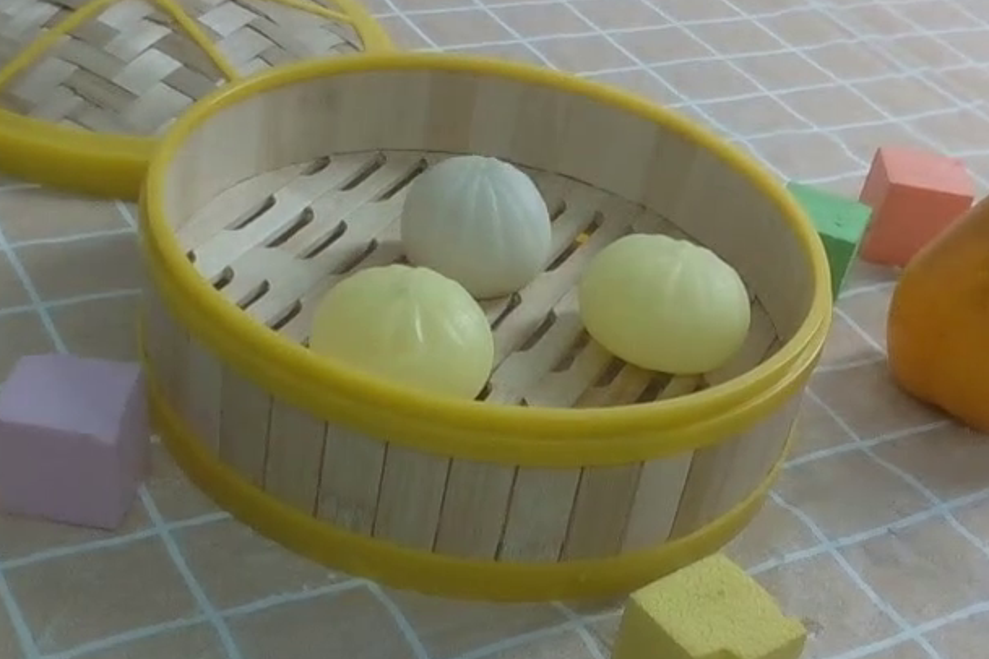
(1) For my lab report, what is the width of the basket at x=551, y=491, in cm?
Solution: roughly 19.7 cm
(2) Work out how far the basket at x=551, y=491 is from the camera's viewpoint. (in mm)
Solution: roughly 410 mm
